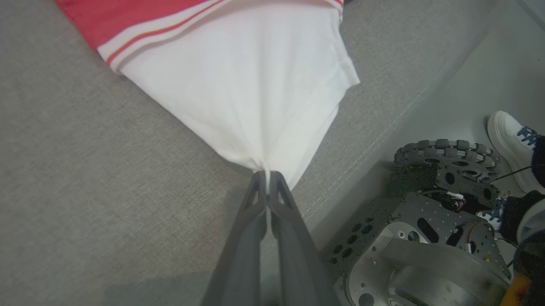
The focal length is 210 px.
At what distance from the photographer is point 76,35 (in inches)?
4.82

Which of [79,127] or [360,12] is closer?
[79,127]

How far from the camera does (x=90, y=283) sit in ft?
0.342

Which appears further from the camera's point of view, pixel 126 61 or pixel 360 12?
pixel 360 12

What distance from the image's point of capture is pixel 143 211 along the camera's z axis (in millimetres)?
117

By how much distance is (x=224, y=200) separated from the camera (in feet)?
0.435

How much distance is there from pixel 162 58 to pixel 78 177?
0.081m

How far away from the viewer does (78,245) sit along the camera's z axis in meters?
0.105

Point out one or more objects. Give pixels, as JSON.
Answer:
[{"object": "white shoe", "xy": [509, 144]}]

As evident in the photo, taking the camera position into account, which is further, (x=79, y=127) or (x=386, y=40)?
(x=386, y=40)

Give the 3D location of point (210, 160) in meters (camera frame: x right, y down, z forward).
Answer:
(-0.039, -0.001, 0.134)

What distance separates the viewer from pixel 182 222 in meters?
0.123

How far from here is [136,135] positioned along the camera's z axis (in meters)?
0.123

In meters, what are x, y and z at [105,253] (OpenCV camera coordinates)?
(-0.089, 0.049, 0.108)

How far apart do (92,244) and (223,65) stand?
0.125 m

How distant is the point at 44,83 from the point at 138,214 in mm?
93

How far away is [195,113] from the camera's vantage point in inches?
4.94

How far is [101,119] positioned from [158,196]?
5.6cm
